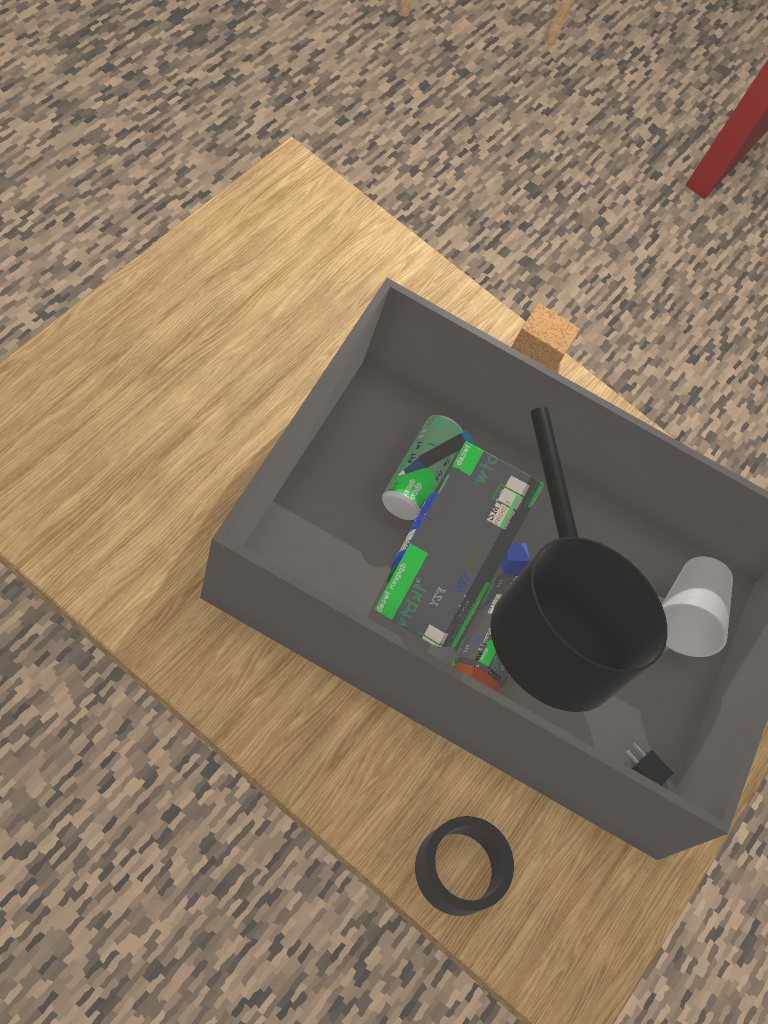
the box at 458,546 z distance from camera (metres): 1.21
distance between the can at 422,481 and the pot at 577,608 (metres): 0.24
camera range to the pot at 577,608 (metres): 1.36
